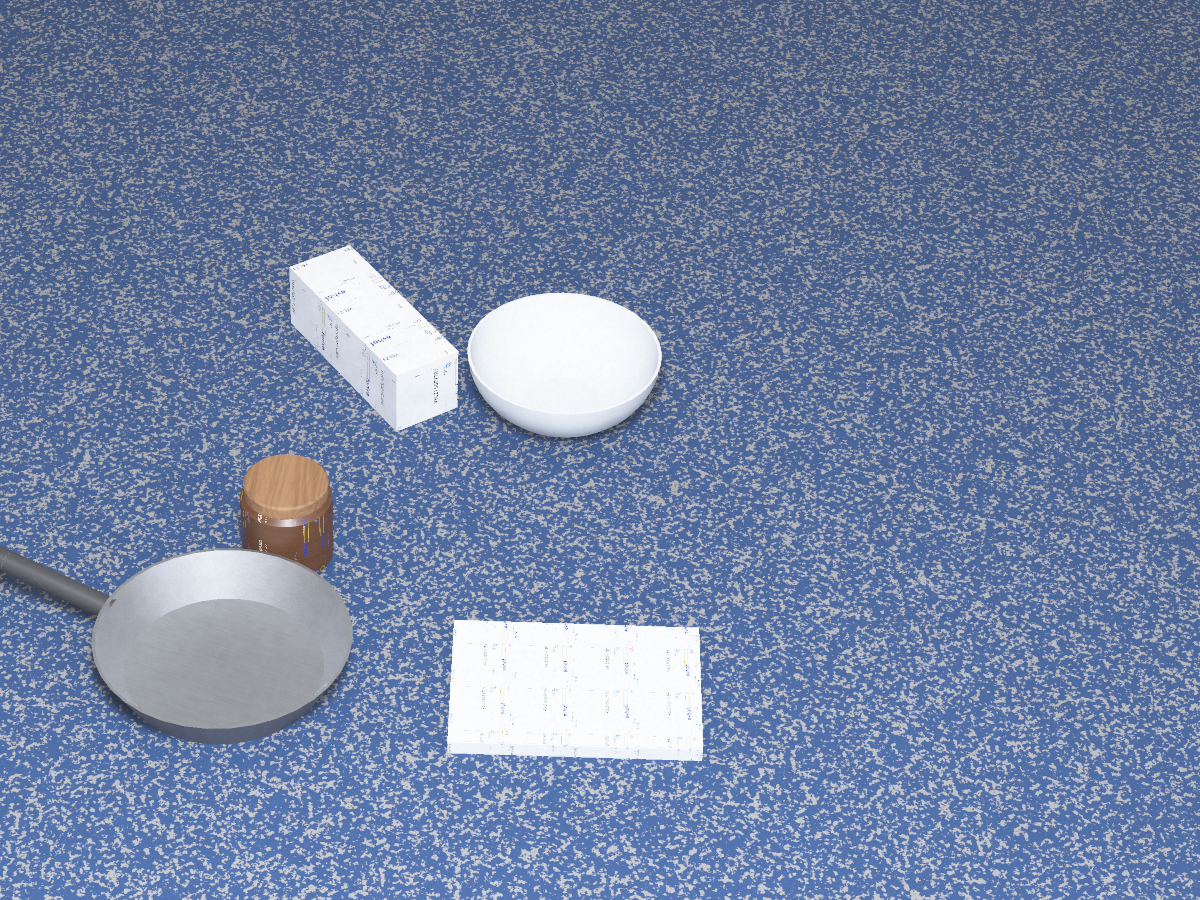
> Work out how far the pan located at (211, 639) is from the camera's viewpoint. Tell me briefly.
Roughly 9.3 feet from the viewpoint.
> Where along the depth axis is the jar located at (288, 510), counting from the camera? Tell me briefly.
9.4 feet, roughly.
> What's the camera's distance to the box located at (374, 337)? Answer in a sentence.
Its depth is about 10.1 feet.
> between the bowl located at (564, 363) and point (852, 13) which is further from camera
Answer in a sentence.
That's point (852, 13).
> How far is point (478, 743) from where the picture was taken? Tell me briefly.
Around 9.0 feet.
